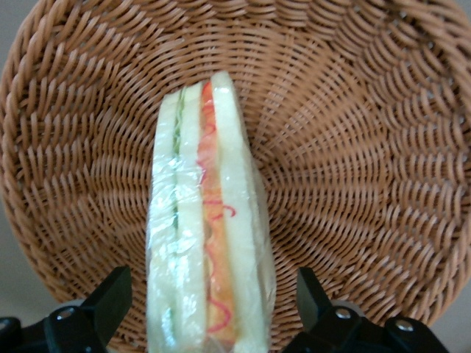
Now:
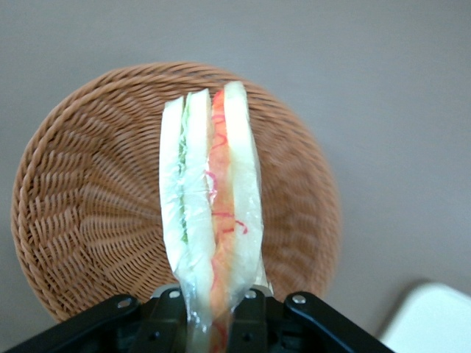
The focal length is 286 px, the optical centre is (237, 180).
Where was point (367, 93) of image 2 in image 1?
out of view
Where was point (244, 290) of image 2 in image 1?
moved
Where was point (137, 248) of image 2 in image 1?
hidden
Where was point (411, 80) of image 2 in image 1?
out of view
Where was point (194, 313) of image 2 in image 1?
moved
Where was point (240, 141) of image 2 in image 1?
moved
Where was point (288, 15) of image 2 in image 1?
out of view
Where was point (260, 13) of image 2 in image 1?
out of view
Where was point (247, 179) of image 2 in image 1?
moved
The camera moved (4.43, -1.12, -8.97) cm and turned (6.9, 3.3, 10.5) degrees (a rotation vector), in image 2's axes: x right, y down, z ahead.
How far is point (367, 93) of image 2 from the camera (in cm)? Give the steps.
Match in image 1: out of view, so can't triangulate
Depth: about 28.7 cm
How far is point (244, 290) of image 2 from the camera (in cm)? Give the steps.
Match in image 1: it moved, so can't triangulate
Depth: about 11.5 cm
